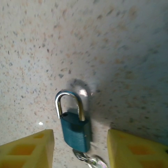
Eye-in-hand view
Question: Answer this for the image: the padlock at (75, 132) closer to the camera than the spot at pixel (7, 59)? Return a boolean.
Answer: True

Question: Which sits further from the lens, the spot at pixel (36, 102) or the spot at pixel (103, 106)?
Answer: spot at pixel (36, 102)

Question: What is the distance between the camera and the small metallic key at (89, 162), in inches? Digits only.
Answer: 4.6

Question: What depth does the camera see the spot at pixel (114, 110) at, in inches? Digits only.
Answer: 3.4

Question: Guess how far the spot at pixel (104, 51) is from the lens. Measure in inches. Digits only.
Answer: 3.0

